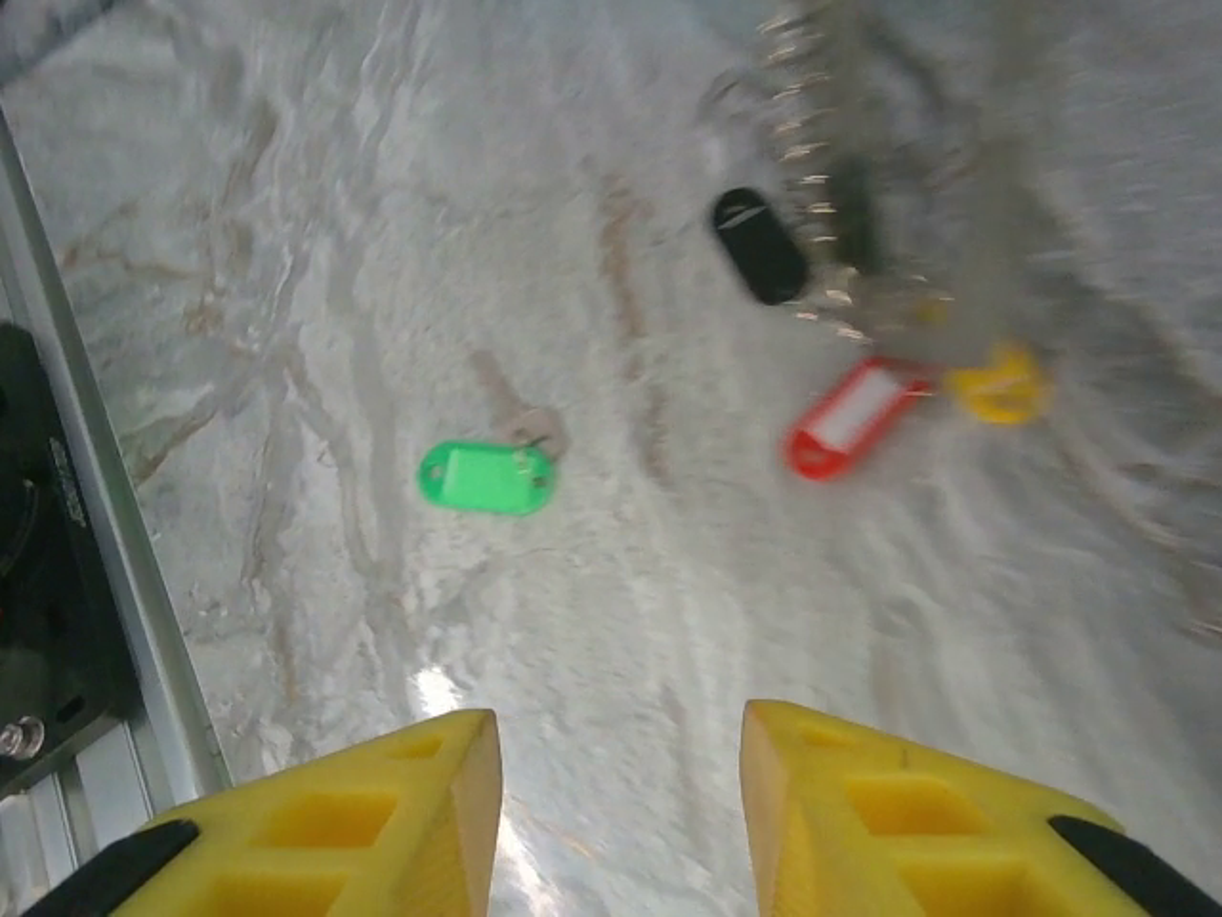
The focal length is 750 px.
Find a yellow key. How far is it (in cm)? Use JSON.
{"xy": [997, 383], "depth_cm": 20.8}
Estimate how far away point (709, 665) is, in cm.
20.9
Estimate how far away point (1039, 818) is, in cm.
6.2
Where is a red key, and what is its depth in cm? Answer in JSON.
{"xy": [854, 417], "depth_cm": 20.7}
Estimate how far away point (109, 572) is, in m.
0.27
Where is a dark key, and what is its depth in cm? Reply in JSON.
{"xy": [760, 245], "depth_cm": 24.1}
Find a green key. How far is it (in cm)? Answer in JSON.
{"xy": [487, 476], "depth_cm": 24.4}
